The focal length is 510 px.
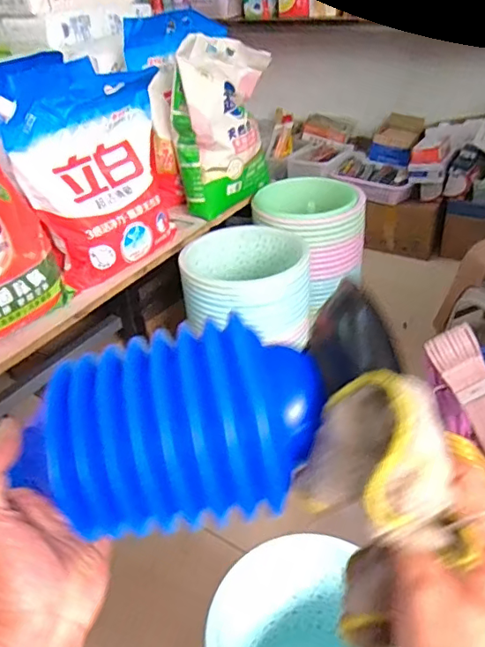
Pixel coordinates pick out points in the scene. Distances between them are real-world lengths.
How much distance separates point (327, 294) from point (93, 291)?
52.8 centimetres

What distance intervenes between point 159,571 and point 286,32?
6.464ft

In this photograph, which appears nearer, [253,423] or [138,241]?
[253,423]

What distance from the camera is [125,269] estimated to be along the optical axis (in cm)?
98.3

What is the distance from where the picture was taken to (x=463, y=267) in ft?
4.24

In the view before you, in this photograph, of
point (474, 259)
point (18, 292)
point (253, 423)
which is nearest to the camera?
point (253, 423)

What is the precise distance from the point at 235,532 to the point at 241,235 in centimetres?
63.6

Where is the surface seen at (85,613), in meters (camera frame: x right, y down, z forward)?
(-0.090, 0.166, 0.295)

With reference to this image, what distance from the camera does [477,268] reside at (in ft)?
4.15

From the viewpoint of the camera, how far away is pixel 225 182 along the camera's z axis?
1.13 m

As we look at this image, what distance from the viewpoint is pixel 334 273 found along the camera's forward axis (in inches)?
47.56

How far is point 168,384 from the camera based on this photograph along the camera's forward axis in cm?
27.2

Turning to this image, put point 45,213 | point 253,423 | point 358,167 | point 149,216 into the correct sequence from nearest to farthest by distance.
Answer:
point 253,423 → point 45,213 → point 149,216 → point 358,167

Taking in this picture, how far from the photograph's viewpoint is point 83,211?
2.981 ft

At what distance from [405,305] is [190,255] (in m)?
0.81

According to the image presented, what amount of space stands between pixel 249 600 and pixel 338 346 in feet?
1.58

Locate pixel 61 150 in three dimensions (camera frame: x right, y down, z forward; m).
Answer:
(-0.311, -0.298, 0.883)

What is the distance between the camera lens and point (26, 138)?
2.747 ft

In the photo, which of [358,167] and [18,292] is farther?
[358,167]

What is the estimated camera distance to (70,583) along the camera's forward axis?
0.962 feet

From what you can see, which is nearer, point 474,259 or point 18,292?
point 18,292

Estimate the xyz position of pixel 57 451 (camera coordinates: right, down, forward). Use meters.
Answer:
(-0.097, 0.067, 0.269)

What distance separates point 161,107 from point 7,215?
1.494ft
